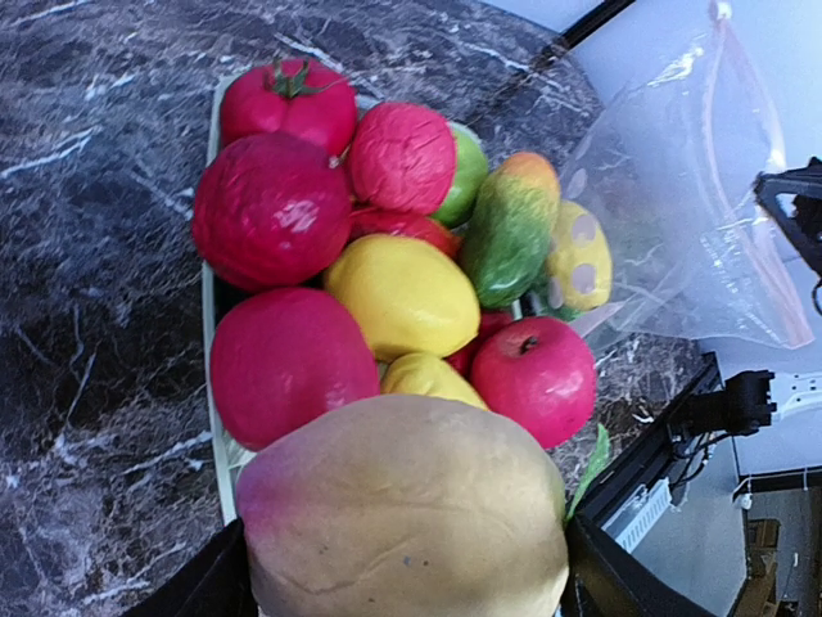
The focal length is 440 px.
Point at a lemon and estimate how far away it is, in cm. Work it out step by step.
Location: (412, 301)
Edge pixels: (363, 238), (448, 354)
Size in the image = √((448 − 363)² + (354 − 238)²) = 144 px
Real size ≈ 7.3 cm
Distance = focal length × real size ÷ size in the image = 440 × 7.3 ÷ 144 = 22.3 cm
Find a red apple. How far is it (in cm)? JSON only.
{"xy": [532, 372], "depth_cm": 22.2}
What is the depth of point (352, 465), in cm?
8.2
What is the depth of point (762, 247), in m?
0.201
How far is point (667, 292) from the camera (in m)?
0.251
